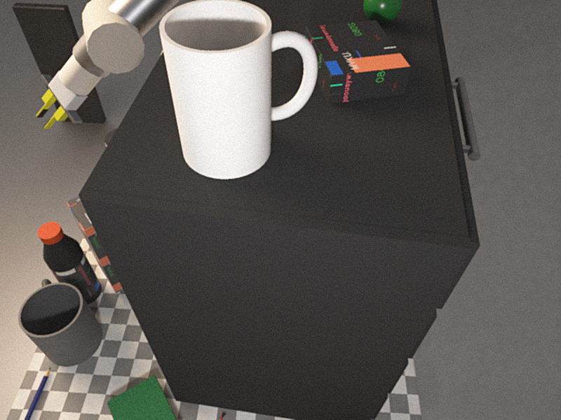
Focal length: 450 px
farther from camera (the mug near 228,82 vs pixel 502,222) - Pixel 502,222
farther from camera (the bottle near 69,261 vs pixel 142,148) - The bottle near 69,261
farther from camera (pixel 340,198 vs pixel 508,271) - Pixel 508,271
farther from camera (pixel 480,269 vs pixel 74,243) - Pixel 480,269
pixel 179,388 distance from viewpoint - 60 centimetres
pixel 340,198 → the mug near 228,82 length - 11 centimetres
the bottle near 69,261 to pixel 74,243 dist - 3 centimetres
